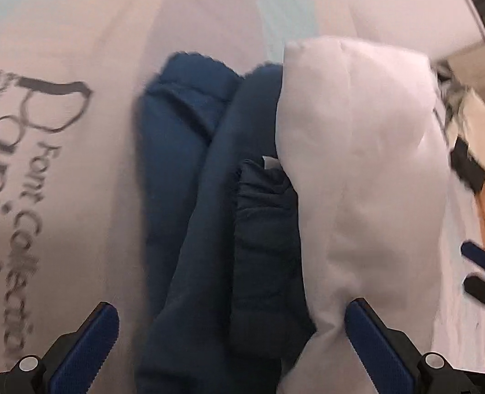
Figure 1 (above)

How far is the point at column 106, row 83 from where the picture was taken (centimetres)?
17.6
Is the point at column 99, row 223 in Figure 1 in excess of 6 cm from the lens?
Yes.
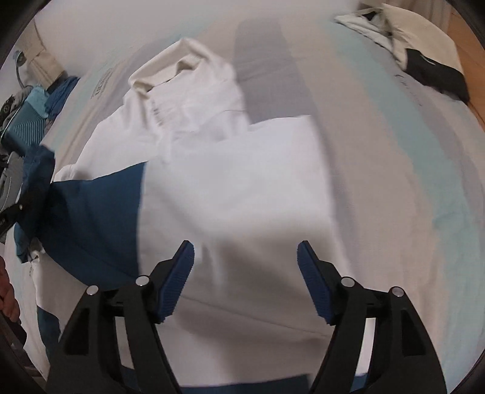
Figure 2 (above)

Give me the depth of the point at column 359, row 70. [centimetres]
32.9
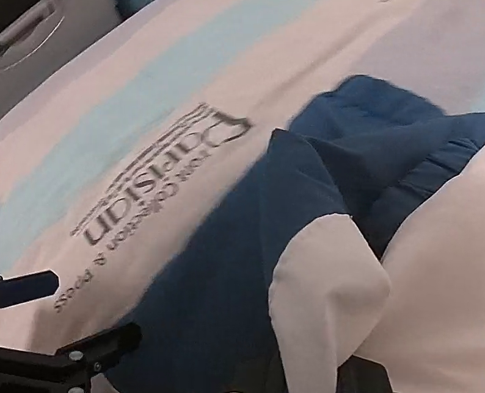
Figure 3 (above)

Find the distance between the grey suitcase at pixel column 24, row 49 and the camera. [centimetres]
67.3
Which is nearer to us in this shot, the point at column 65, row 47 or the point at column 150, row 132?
point at column 150, row 132
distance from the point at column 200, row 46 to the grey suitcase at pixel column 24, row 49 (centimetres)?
47.0
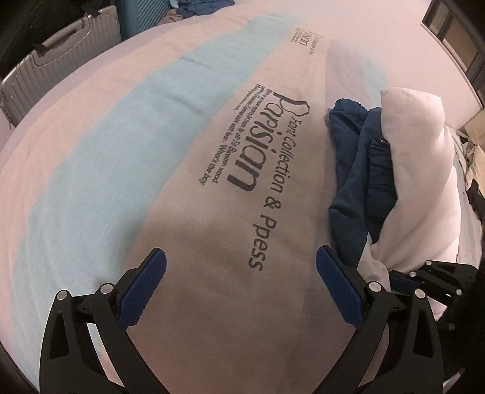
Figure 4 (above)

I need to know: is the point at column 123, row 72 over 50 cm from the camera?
No.
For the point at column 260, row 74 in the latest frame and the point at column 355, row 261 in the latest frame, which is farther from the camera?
point at column 260, row 74 in the latest frame
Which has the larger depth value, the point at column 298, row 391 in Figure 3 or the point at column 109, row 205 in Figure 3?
point at column 109, row 205 in Figure 3
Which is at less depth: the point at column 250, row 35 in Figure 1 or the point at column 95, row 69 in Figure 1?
point at column 95, row 69 in Figure 1
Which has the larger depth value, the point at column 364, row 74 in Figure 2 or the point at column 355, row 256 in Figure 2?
point at column 364, row 74 in Figure 2
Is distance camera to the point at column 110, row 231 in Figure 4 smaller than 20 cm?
Yes.
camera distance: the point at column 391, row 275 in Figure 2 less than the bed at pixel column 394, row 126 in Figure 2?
Yes.
